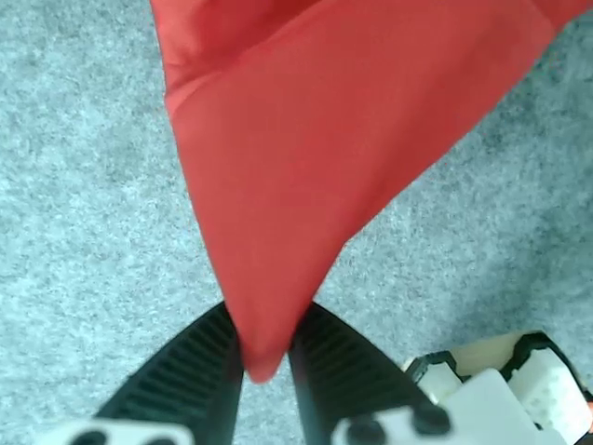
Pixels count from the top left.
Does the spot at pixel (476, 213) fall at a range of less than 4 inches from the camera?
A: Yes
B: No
B
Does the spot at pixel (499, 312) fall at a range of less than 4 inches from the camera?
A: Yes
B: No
B
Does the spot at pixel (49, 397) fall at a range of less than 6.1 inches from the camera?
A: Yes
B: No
B
